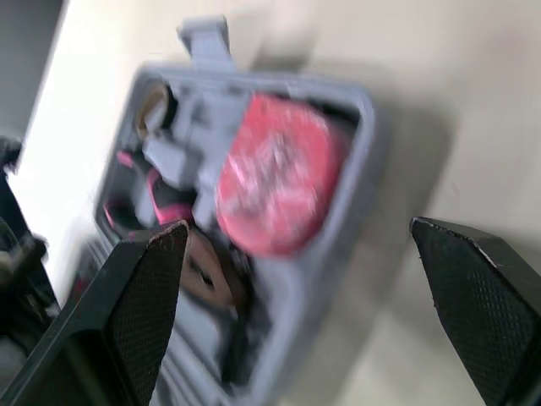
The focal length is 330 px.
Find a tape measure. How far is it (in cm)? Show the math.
Location: (271, 174)
Endpoints: (250, 253), (307, 105)
Size in the image = sqrt((307 - 250)^2 + (253 - 105)^2) = 159 px
Real size: about 5.6 cm
Depth = focal length * real size / size in the image = 330 * 5.6 / 159 = 11.6 cm
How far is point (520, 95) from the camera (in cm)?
8.8
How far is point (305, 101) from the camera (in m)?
0.120
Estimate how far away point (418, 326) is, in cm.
9.6
